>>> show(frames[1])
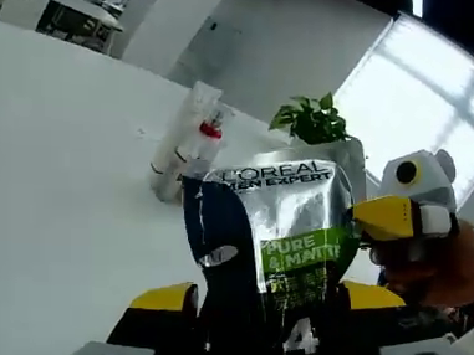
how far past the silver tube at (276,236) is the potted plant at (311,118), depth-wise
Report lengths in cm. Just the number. 99
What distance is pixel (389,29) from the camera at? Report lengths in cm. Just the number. 216
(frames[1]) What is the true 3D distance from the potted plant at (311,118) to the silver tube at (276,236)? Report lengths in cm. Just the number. 107
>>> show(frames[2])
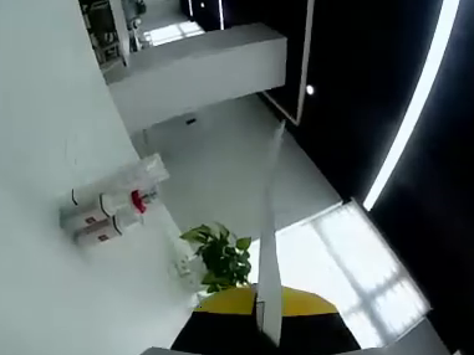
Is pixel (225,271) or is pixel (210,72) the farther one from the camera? pixel (210,72)
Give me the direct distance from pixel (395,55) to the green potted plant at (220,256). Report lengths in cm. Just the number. 225
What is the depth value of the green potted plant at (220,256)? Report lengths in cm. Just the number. 115
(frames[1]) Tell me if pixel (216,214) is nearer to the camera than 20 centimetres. yes
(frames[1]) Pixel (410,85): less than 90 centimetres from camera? no
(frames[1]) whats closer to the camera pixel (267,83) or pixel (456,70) pixel (456,70)
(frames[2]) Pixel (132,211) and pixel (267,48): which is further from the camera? pixel (267,48)
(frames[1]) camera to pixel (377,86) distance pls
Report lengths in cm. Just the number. 226
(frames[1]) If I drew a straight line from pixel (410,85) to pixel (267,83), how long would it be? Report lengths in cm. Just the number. 158
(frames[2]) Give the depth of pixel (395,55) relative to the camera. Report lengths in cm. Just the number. 191
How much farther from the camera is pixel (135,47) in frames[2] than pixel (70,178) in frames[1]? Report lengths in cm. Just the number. 380
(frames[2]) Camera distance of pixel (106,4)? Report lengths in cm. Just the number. 235
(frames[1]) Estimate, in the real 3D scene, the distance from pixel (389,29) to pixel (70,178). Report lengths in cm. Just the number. 307
